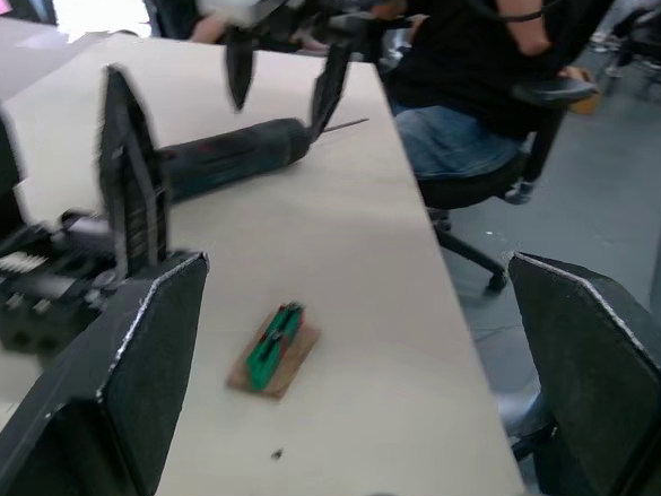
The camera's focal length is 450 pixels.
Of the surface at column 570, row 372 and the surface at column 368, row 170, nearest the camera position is the surface at column 570, row 372.
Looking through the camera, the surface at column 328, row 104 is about 0.342 metres away.
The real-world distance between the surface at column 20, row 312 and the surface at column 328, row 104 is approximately 0.255 metres.
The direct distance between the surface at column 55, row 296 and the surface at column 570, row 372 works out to 0.158 metres.
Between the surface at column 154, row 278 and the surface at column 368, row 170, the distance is 0.341 metres.
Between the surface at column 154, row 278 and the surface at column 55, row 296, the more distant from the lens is the surface at column 55, row 296.
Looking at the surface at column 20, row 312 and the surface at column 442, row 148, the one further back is the surface at column 442, row 148.
